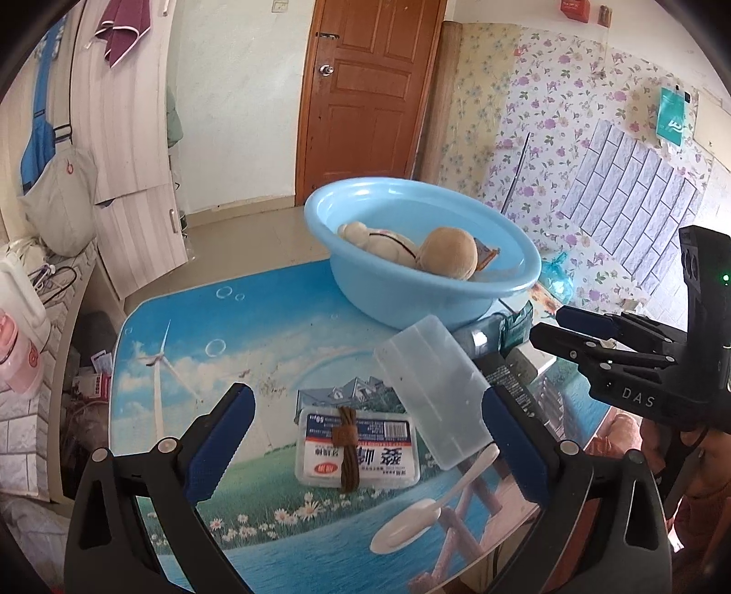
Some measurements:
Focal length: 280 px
Q: Range to the spot at (552, 174)? Tell me briefly.
A: I'd estimate 1.099 m.
Q: The basin at pixel (423, 261) and the box at pixel (363, 447): which one is nearer to the camera? Tell me briefly.
A: Pretty sure it's the box.
Q: How far are the basin at pixel (423, 261) and the spot at (604, 324) from each other? Tell me briefly.
A: Somewhere around 0.158 m.
Q: How far does the spot at (269, 521) sit from the box at pixel (363, 447)? Tell me briefly.
A: Close to 0.084 m.
Q: Who is nearer to the camera, the spot at (604, 324) or the spot at (447, 107)? Tell me briefly.
A: The spot at (604, 324), by the look of it.
